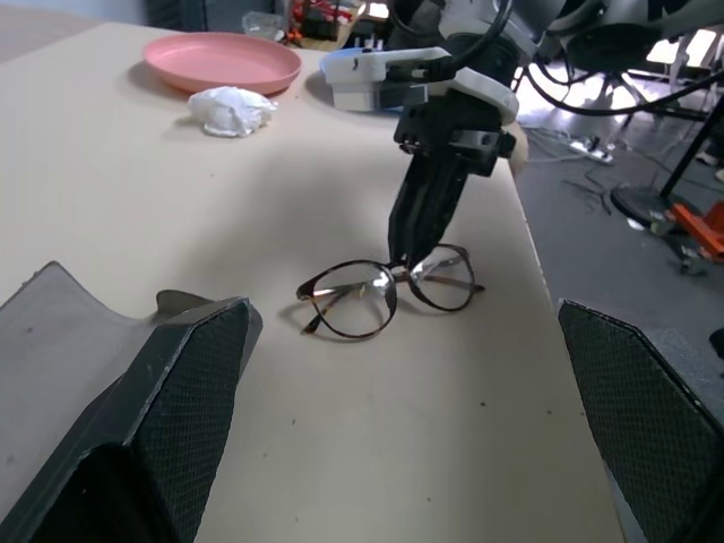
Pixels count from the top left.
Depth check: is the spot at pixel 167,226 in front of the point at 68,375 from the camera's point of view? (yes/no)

No

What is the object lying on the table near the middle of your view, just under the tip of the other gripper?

It is a pair of eyeglasses.

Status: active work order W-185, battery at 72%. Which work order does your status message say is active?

The active work order is W-185.

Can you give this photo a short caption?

Robot gripper reaching for eyeglasses on a table

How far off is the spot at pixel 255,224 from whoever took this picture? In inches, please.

13.1 in

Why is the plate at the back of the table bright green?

The plate at the back of the table isn't green; it is pink.

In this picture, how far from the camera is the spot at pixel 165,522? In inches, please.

2.5 in

